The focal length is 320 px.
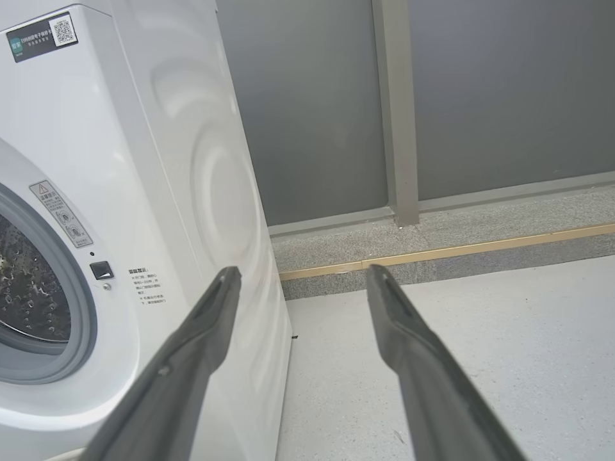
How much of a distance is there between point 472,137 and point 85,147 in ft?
4.449

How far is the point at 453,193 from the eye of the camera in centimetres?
138.9

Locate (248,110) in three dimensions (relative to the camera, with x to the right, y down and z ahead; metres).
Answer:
(-0.225, -0.455, 1.238)

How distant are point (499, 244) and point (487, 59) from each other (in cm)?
69.4

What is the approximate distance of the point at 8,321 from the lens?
0.531 meters

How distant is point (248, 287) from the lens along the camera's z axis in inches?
23.48

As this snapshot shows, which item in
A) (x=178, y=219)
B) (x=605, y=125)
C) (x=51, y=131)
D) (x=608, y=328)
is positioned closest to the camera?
(x=51, y=131)

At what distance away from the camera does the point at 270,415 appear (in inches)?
23.46

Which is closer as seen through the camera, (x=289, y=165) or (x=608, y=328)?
(x=608, y=328)

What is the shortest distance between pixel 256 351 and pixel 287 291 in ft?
1.862

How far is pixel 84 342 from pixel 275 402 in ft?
1.237

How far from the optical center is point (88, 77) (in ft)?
0.973

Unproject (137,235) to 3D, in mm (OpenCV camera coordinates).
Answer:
(-187, 5, 348)

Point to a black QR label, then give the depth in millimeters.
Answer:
(42, 36), 286 millimeters

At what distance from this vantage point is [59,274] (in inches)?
15.23

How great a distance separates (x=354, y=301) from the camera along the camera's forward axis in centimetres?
109.5

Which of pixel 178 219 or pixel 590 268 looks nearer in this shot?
pixel 178 219

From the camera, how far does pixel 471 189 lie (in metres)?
1.382
